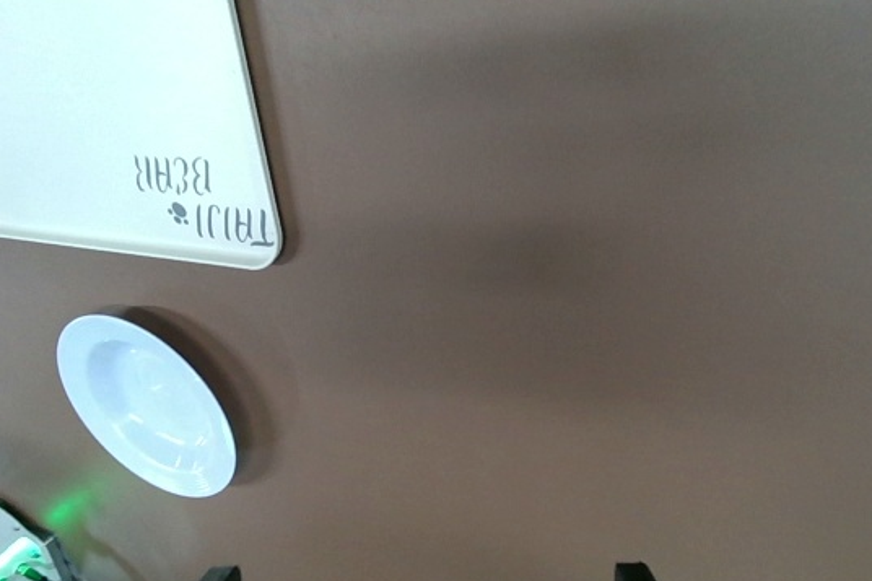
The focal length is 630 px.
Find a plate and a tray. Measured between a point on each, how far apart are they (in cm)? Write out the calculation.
Plate: at (140, 399), depth ≈ 66.3 cm
Tray: at (104, 122), depth ≈ 49.9 cm
Offset across the image ≈ 24.2 cm
Depth offset = 66.3 - 49.9 = 16.4 cm
Total distance = sqrt(offset across the image^2 + depth offset^2) = sqrt(24.2^2 + 16.4^2) = 29.2 cm
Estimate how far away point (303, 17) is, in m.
0.40
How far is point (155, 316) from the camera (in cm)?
60.1
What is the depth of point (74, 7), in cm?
45.5
